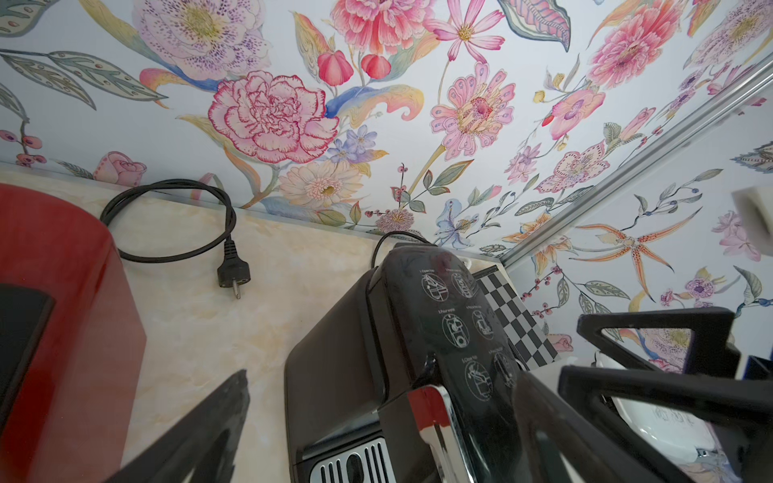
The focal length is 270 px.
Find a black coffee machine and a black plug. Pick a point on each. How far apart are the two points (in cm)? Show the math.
Black coffee machine: pixel (401, 371), depth ≈ 17.9 cm
Black plug: pixel (234, 269), depth ≈ 34.2 cm
Offset across the image ≈ 20.4 cm
Depth offset = 34.2 − 17.9 = 16.3 cm
Distance = √(offset across the image² + depth offset²) = √(20.4² + 16.3²) = 26.1 cm
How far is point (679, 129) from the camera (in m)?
0.586
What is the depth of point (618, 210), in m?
0.676
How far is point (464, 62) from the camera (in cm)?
37.1
